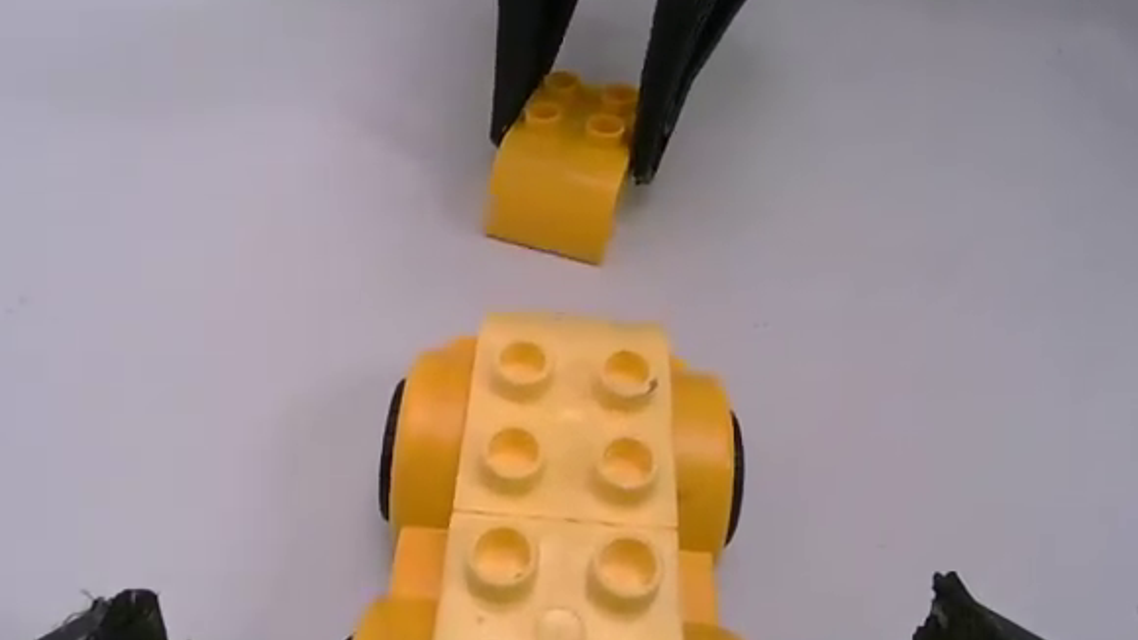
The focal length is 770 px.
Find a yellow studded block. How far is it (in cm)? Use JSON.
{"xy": [560, 173], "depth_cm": 18.8}
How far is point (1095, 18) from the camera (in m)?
0.305
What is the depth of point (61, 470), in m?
0.150
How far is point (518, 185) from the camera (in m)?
0.190
